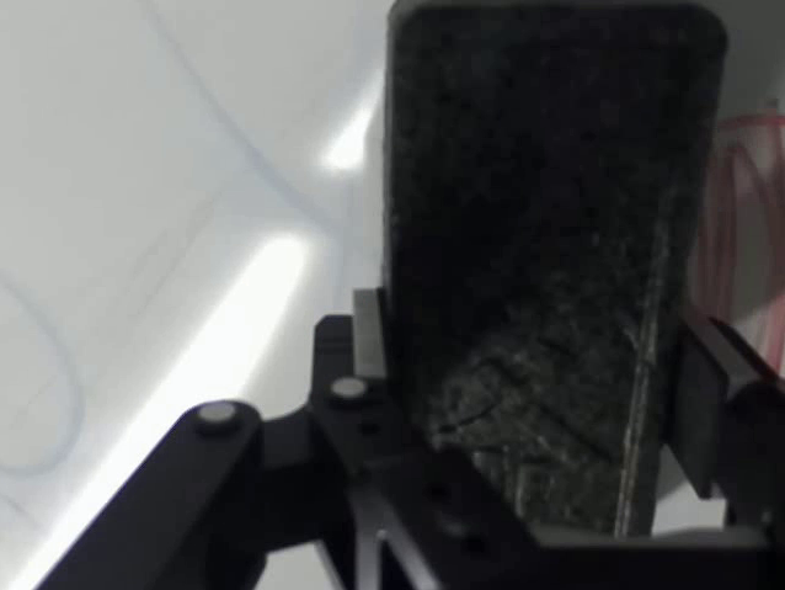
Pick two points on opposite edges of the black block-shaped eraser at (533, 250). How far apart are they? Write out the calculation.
True size ≈ 5.0 cm
Opposite edges: (384, 233), (685, 269)
Apparent size = √((685 − 384)² + (269 − 233)²) = 303 px
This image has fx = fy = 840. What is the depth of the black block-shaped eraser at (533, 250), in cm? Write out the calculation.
Distance = focal length × true size ÷ apparent size = 840 × 5.0 ÷ 303 = 13.9 cm
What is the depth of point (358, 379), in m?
0.129
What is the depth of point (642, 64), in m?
0.128
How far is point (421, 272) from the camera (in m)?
0.141
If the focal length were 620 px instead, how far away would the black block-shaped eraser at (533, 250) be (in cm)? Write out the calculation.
Distance = focal length × true size ÷ apparent size = 620 × 5.0 ÷ 303 = 10.2 cm
